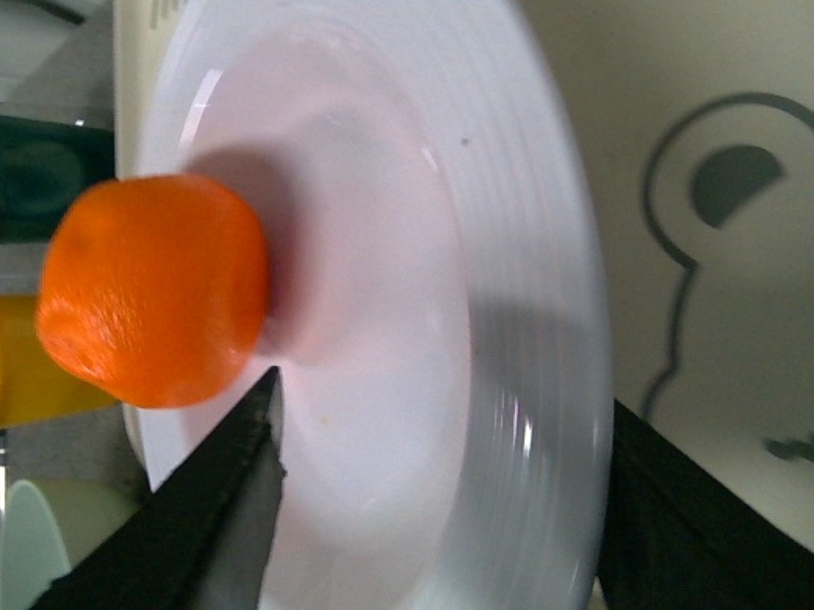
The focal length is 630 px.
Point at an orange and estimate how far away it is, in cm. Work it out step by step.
Position in the image: (157, 274)
Endpoints: (126, 401), (183, 174)
Size in pixels = sqrt((183 - 126)^2 + (401 - 174)^2) = 234 px
True size ≈ 7.0 cm
Distance = focal length * true size / size in pixels = 630 * 7.0 / 234 = 18.8 cm
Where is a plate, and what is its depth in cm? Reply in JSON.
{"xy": [354, 77], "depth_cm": 16.7}
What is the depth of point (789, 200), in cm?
10.8
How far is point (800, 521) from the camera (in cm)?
10.8
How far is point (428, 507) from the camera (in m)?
0.154
